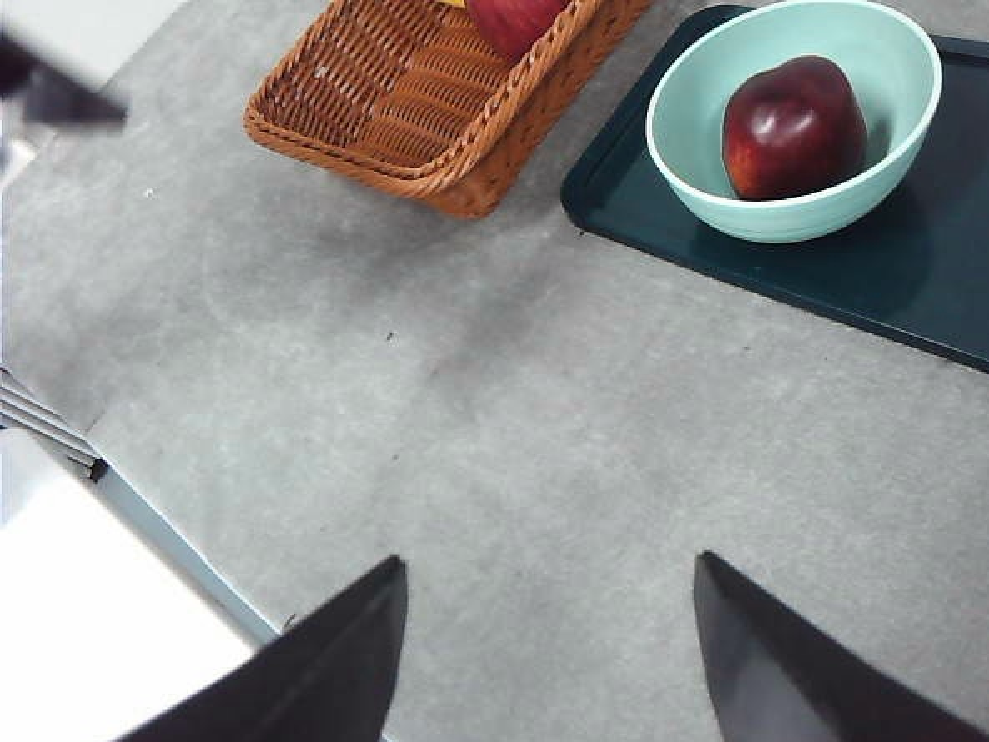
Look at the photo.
Prompt: Should a planner that only sees the right half of the picture be able to grasp the dark tray at (951, 270)?
(A) yes (B) no
Response: A

Prompt: Seen through the back of a slide of this image, which side holds the teal bowl at (879, 49), right or left?
(A) left (B) right
Response: A

